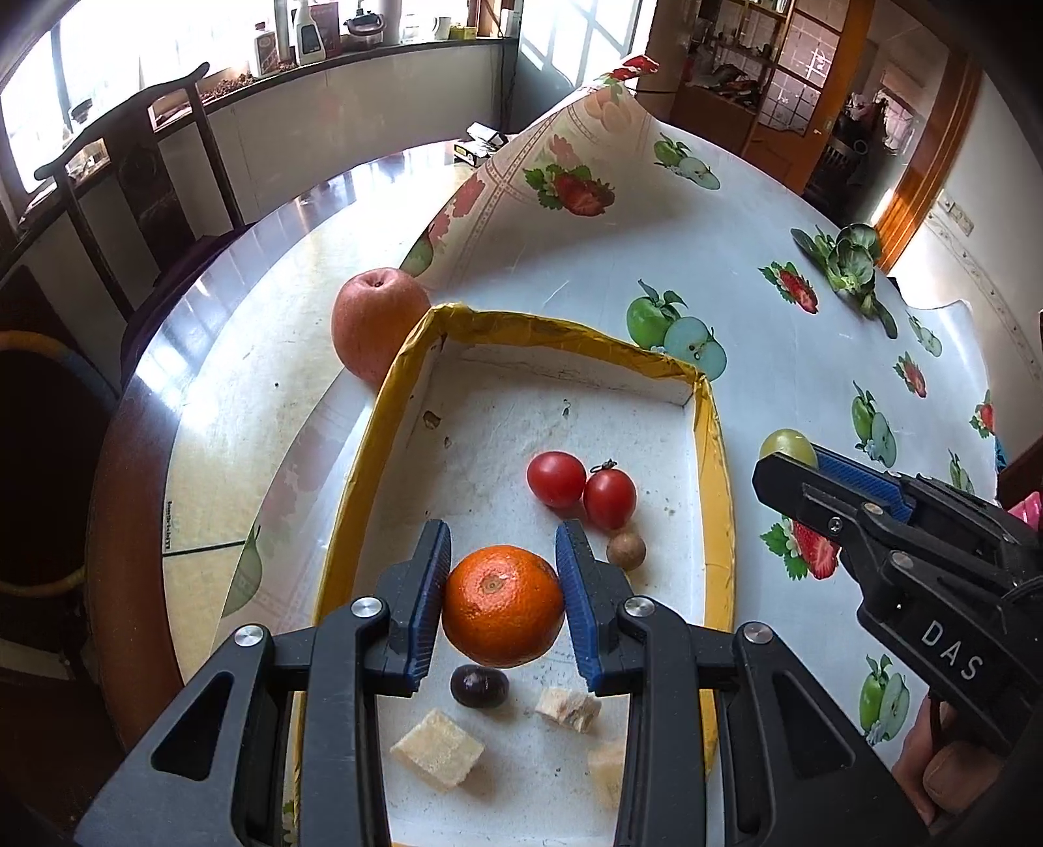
- the red tomato near 555,474 breadth (metres): 0.032
- the red tomato near 555,474 depth from viewpoint (metres): 0.209
